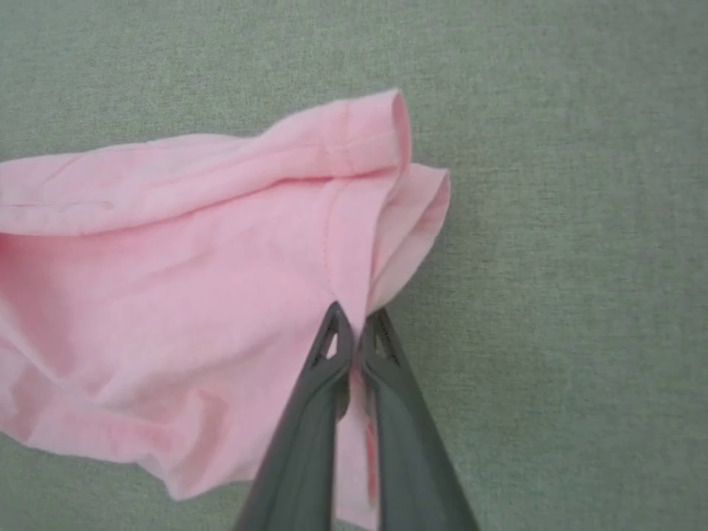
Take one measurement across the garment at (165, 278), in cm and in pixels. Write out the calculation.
Actual span ≈ 15.8 cm
Opposite edges: (146, 143), (197, 493)
Span in pixels = √((197 - 146)² + (493 - 143)²) = 354 px
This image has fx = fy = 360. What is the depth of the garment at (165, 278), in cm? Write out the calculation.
Distance from the camera = focal length × actual span / span in pixels = 360 × 15.8 / 354 = 16.1 cm
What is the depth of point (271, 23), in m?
0.182
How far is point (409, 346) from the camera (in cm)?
14.6
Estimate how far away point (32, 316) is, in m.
0.164
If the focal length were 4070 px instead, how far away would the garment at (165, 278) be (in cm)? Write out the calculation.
Distance from the camera = focal length × actual span / span in pixels = 4070 × 15.8 / 354 = 181.7 cm
